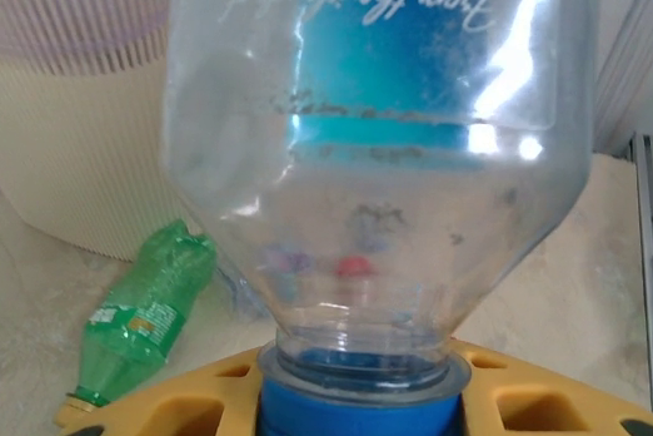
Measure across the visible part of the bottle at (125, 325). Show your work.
True span ≈ 6.0 cm
Opposite edges: (95, 309), (169, 349)
Apparent span = √((169 - 95)² + (349 - 309)²) = 84 px
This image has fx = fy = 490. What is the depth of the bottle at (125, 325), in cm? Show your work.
Distance = focal length · true span / apparent span = 490 · 6.0 / 84 = 35.0 cm
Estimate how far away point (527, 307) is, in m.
0.435
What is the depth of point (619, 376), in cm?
39.2
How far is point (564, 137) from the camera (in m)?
0.071
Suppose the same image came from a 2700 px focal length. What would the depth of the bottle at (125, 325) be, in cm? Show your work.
Distance = focal length · true span / apparent span = 2700 · 6.0 / 84 = 192.9 cm
